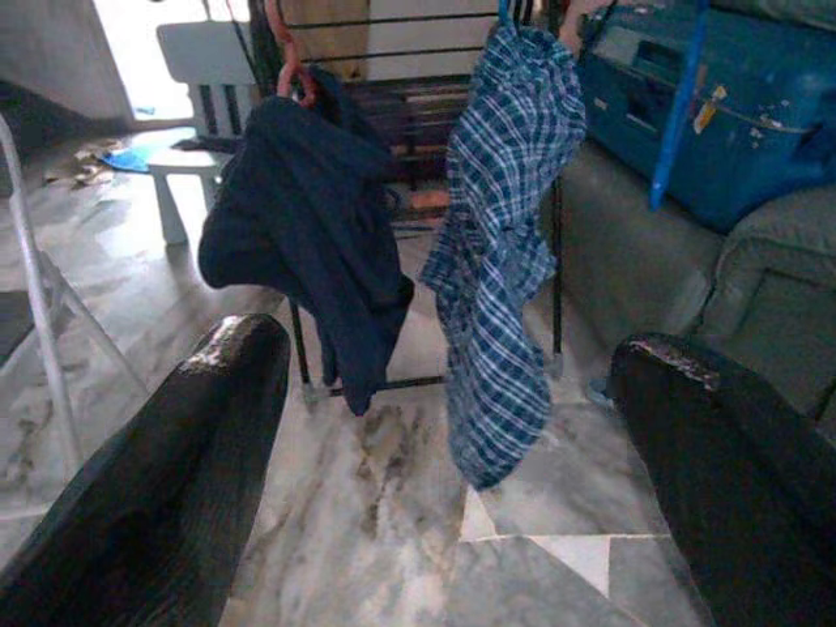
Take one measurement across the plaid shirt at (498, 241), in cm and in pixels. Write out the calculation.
Real size: about 43.1 cm
Edge pixels: (468, 480), (525, 29)
Apparent size = sqrt((525 - 468)^2 + (480 - 29)^2) = 455 px
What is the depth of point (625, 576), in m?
0.845
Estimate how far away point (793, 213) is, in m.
0.670
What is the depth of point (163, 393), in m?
0.070
